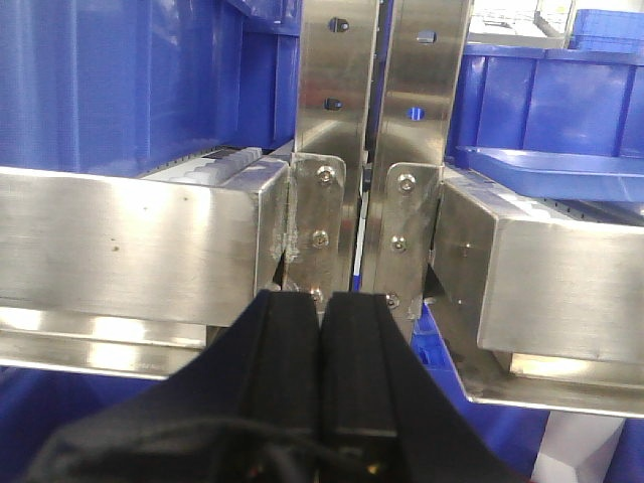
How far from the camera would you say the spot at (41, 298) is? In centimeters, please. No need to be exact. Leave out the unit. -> 24
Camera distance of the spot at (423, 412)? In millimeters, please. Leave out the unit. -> 75
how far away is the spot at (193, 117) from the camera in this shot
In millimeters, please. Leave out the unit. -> 493
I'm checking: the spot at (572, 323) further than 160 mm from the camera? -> Yes.
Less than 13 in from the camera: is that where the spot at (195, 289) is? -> Yes.
